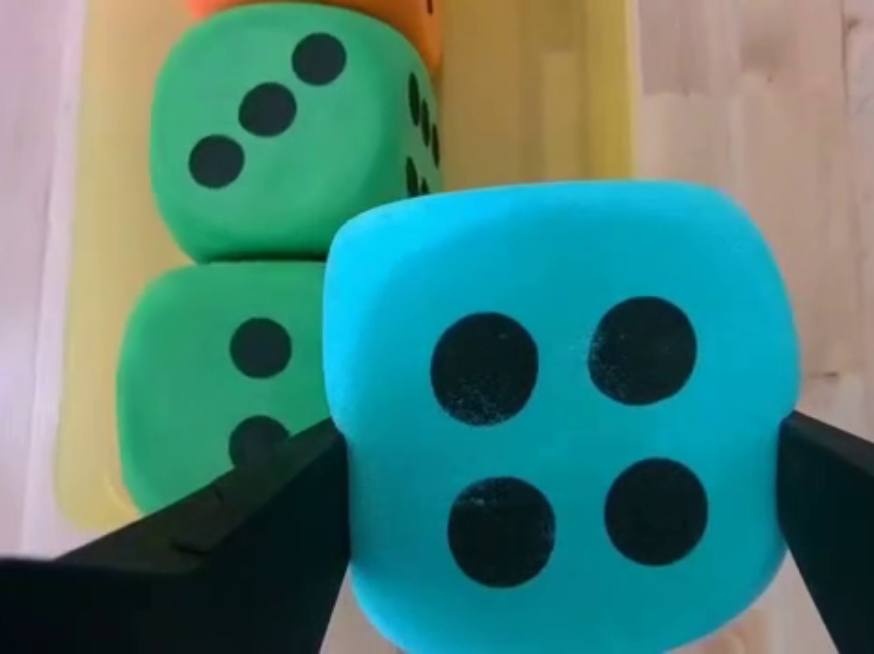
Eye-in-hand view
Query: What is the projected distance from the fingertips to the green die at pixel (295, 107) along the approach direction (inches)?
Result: 3.6
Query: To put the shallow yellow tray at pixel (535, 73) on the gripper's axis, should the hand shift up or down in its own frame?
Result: up
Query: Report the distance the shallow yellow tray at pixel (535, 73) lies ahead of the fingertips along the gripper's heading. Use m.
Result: 0.190
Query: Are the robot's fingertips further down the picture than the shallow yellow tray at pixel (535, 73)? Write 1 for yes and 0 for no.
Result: 1
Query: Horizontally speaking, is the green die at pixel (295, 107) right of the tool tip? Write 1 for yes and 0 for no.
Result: 0
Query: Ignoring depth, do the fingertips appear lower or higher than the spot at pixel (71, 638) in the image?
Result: higher
